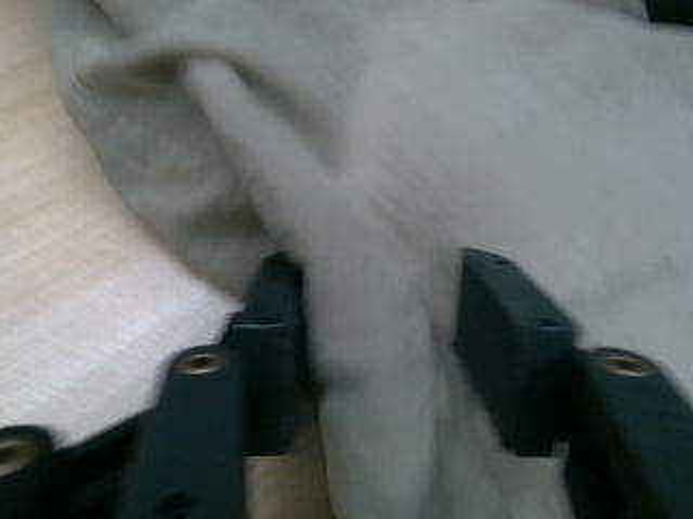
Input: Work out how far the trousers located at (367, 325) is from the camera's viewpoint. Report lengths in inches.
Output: 4 in.
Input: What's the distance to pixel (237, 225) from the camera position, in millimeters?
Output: 101 mm.
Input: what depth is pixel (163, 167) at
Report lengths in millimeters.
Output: 108 mm.
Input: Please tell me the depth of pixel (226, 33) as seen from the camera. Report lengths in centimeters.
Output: 12 cm.
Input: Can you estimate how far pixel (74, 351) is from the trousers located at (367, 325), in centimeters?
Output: 7 cm.
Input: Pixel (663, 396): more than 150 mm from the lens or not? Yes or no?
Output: No.
